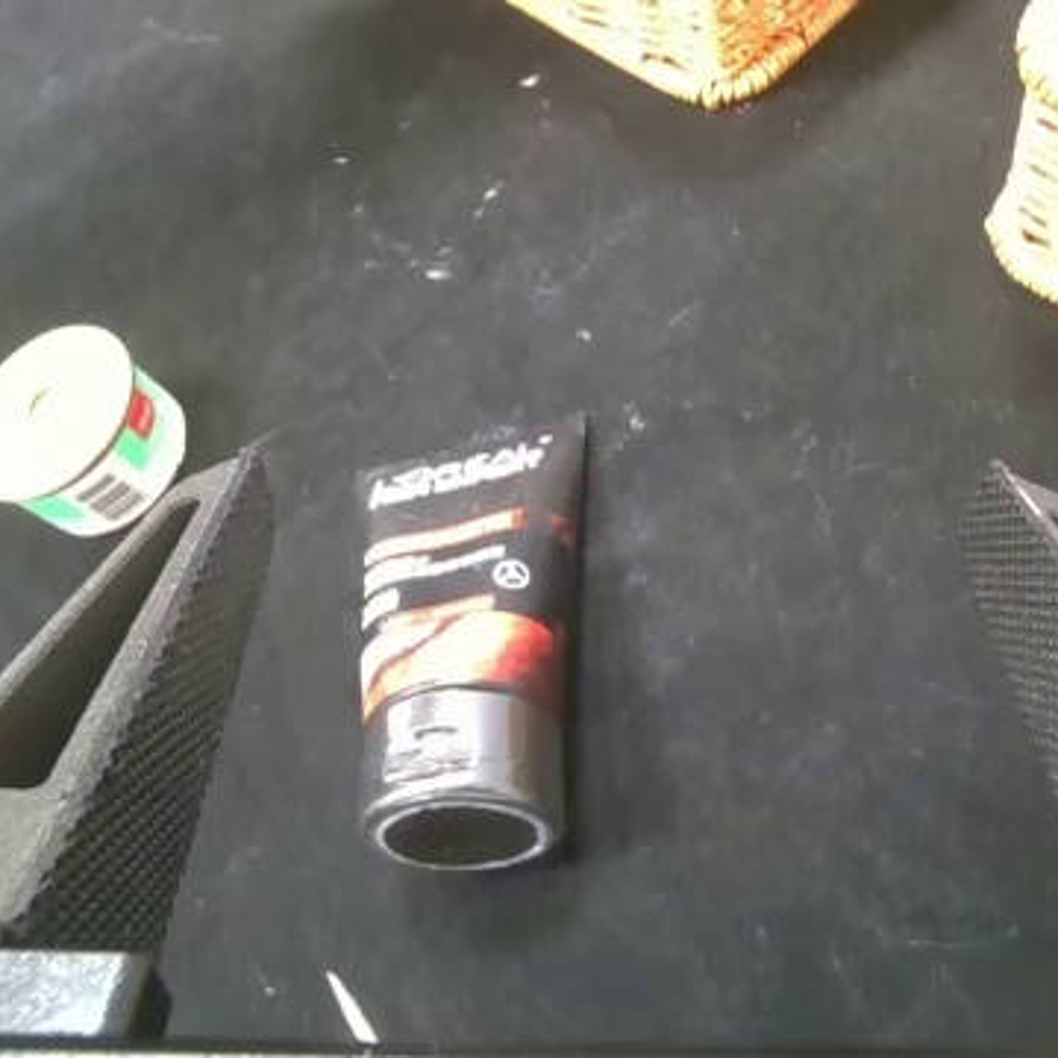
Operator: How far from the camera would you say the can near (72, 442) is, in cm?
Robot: 30.8
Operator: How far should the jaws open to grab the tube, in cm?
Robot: 5.2
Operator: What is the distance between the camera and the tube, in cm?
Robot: 27.0
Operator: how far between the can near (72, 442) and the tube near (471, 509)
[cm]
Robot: 14.0
